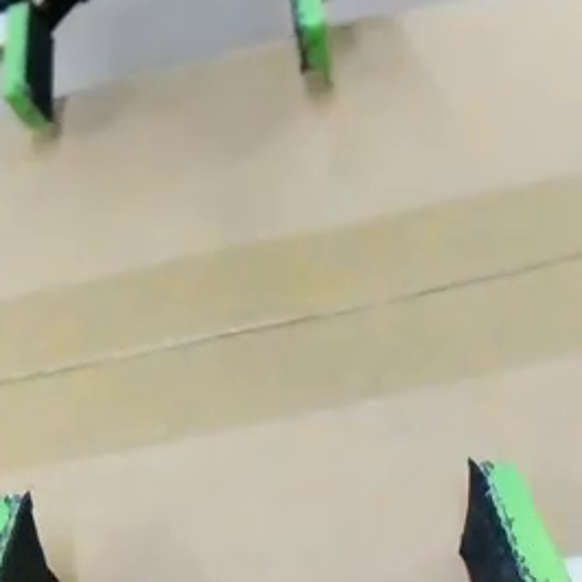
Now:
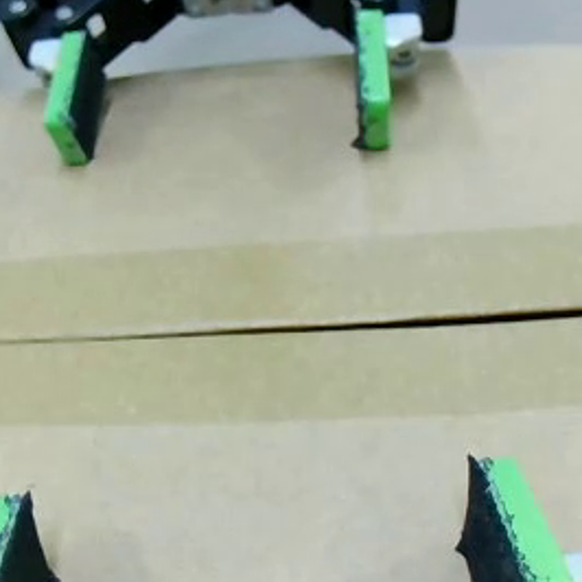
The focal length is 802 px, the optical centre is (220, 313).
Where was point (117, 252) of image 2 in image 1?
[104, 272]
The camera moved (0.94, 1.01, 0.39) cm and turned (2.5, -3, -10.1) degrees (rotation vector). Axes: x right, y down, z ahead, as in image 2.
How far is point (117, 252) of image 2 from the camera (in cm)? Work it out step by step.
Match in image 1: (104, 272)
Lens distortion: small
With the camera's turn undone = (104, 272) rotated by (-2.5, 3, 10.1) degrees = (152, 291)
Disparity in y = 291 - 252 = 39 px
Pixels from centre = 291 - 313 = -22 px
Depth = (focal length * move down - pixels from centre * move ahead) / disparity = (802 * 1.01 - (-22) * 0.39) / 39 = (810.02 - (-8.58)) / 39 = 818.6 / 39 = 21.0 cm
